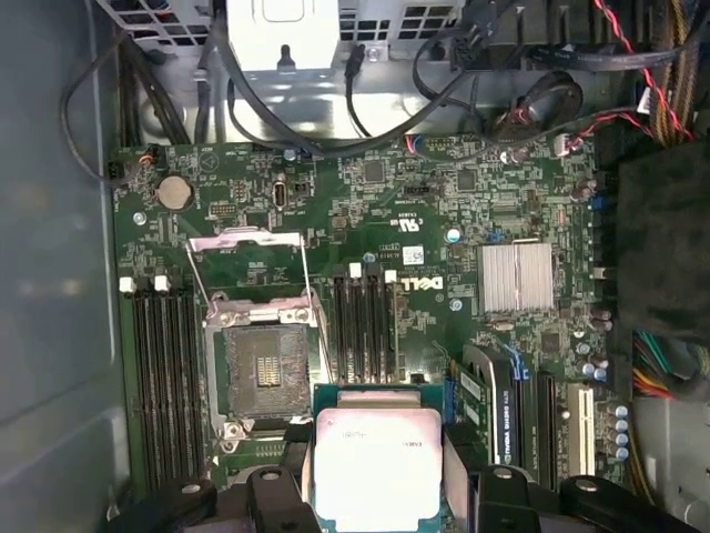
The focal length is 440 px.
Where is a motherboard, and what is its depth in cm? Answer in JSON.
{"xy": [280, 274], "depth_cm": 27.8}
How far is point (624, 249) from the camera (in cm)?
25.2
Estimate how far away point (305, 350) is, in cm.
27.7
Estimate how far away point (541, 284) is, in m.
0.274
